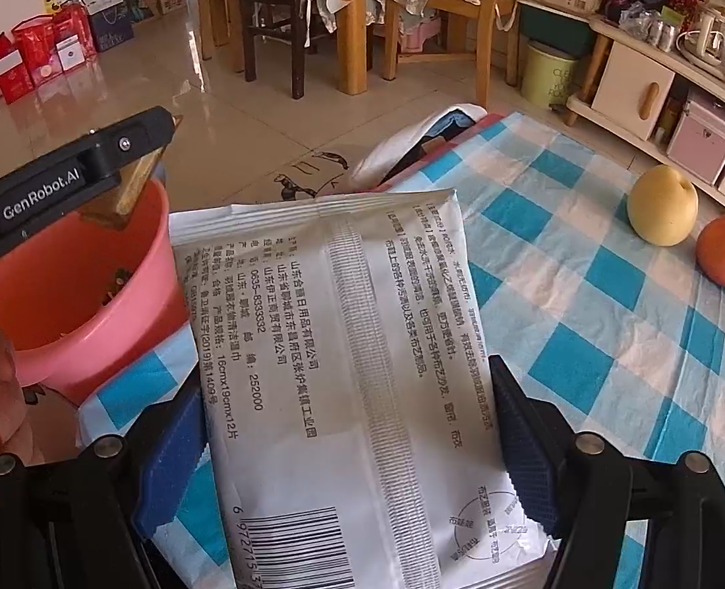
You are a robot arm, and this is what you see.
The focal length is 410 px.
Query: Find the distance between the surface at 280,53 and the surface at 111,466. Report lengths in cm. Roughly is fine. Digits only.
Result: 203
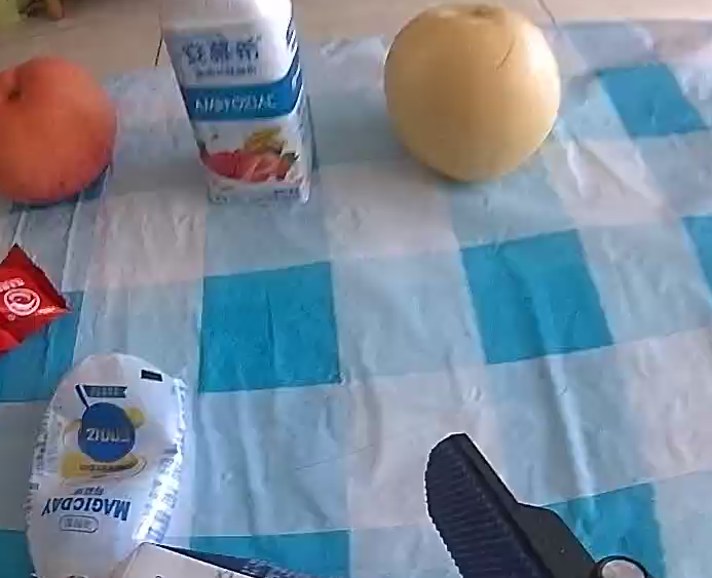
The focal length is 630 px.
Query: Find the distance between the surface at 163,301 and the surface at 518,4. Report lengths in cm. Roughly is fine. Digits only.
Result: 115
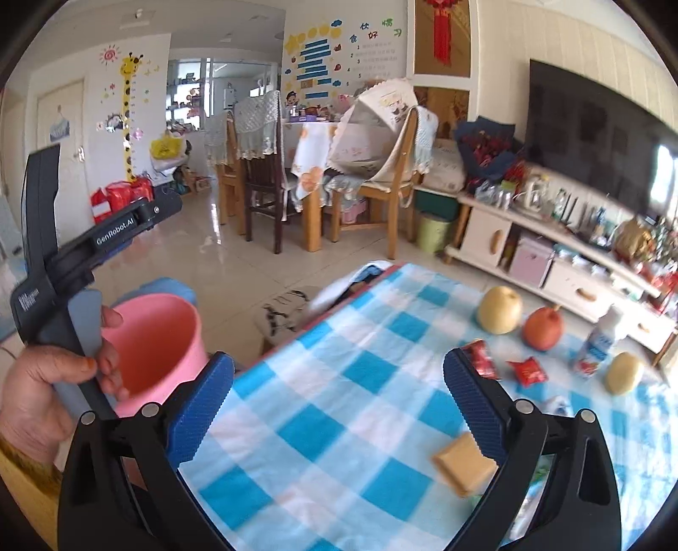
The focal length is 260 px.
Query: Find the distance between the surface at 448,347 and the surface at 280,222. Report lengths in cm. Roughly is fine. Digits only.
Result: 129
